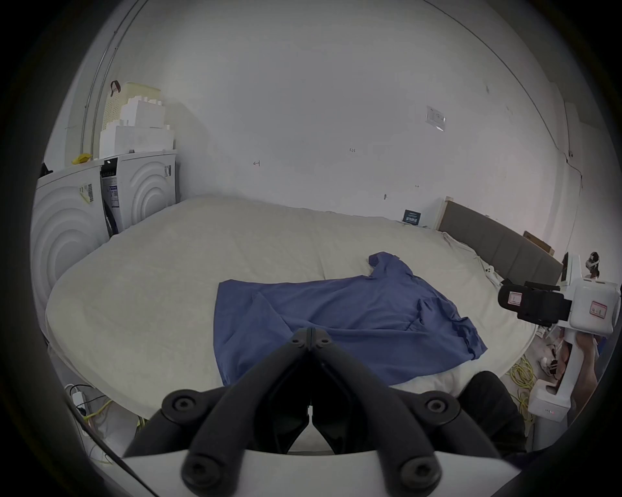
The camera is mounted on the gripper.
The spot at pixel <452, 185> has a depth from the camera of 4 ft.
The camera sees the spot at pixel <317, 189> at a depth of 4 ft.
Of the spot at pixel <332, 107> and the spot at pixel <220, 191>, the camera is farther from the spot at pixel <220, 191>.
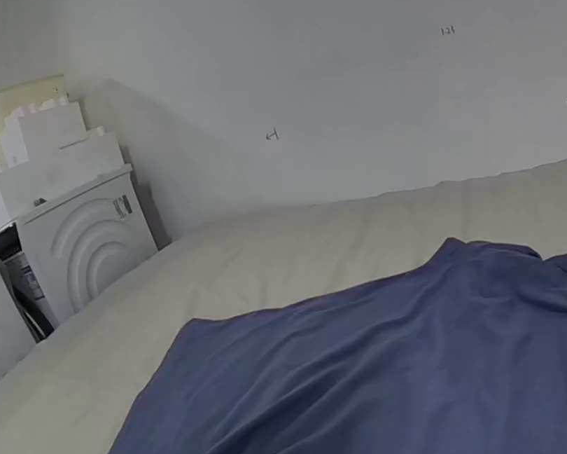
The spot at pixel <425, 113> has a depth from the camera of 4 ft.
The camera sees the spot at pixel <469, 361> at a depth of 1 ft.
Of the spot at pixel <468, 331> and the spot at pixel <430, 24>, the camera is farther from the spot at pixel <430, 24>.
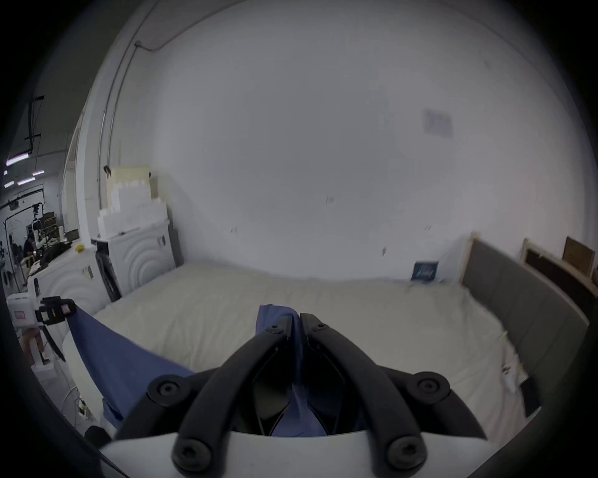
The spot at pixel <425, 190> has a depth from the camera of 3 ft.
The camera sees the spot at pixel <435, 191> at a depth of 3 ft.
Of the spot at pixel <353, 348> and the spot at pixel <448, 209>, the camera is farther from the spot at pixel <448, 209>.
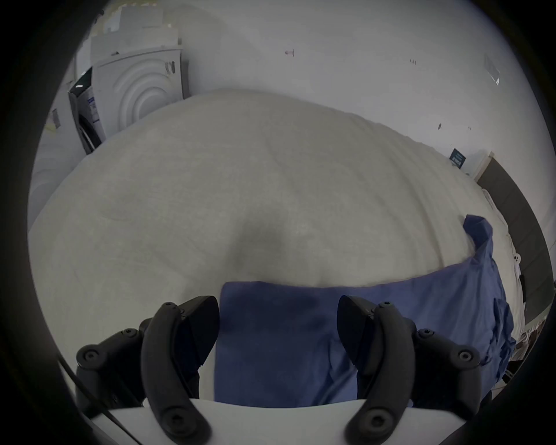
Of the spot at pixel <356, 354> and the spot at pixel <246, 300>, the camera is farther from the spot at pixel <246, 300>.
